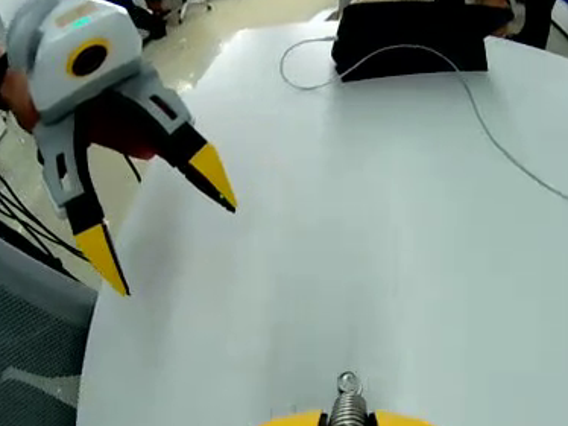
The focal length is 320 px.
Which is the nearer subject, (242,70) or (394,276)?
(394,276)

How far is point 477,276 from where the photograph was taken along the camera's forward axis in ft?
0.71

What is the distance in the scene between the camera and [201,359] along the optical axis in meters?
0.23

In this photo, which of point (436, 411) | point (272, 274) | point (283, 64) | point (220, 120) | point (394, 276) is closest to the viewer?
point (436, 411)

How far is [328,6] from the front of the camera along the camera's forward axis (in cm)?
248.3

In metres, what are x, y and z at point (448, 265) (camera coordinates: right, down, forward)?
(0.131, 0.040, 0.228)

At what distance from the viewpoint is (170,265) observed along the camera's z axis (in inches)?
11.04

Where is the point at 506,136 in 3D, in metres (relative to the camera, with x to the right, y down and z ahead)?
(0.248, -0.100, 0.297)

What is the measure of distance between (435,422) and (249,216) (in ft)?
0.75

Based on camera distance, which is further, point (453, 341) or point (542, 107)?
point (542, 107)

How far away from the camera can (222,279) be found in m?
0.26

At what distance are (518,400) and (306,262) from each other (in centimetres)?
20.2

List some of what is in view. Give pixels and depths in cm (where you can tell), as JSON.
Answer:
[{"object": "held spring", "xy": [343, 422], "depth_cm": 9.7}, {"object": "grey mesh chair", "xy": [2, 390]}]

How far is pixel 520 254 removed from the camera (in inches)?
8.56

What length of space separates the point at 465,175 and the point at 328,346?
207mm

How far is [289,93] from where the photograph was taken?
39.5 centimetres

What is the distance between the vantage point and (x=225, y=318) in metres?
0.24

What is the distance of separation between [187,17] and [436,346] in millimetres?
3966
